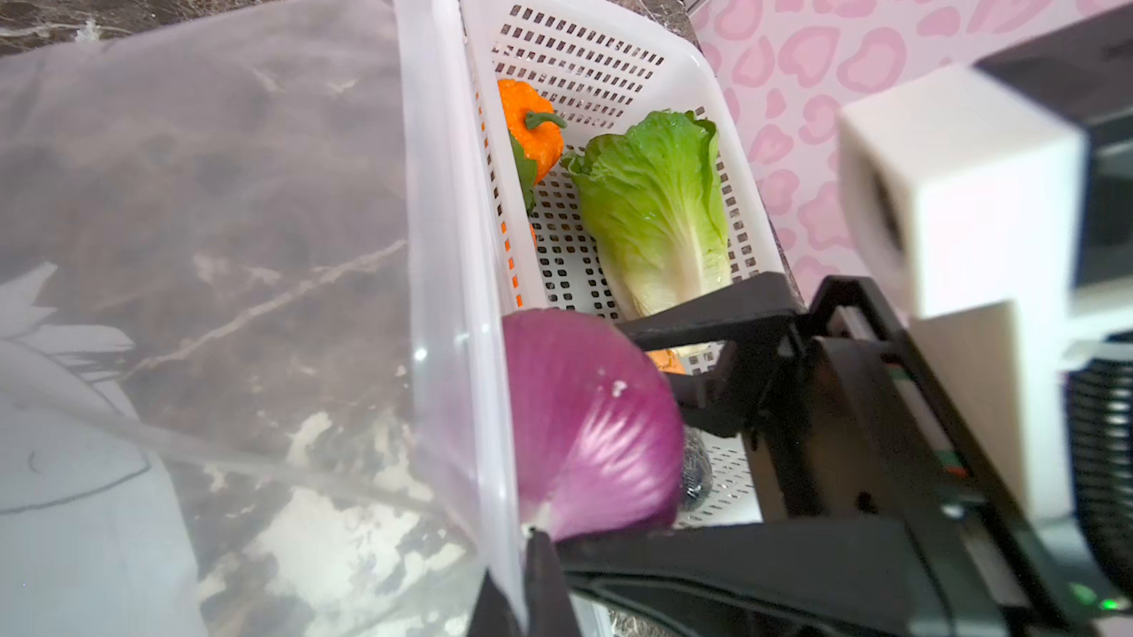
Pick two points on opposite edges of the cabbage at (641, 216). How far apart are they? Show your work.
Real size: about 9.9 cm
Opposite edges: (593, 235), (719, 187)
Apparent size = sqrt((719 - 593)^2 + (235 - 187)^2) = 135 px
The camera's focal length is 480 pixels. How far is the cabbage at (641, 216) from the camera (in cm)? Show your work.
Distance = focal length * real size / apparent size = 480 * 9.9 / 135 = 35.2 cm
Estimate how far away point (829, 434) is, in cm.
13.1
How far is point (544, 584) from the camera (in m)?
0.077
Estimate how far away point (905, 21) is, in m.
0.573
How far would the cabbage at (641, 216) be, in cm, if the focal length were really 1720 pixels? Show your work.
Distance = focal length * real size / apparent size = 1720 * 9.9 / 135 = 126.1 cm
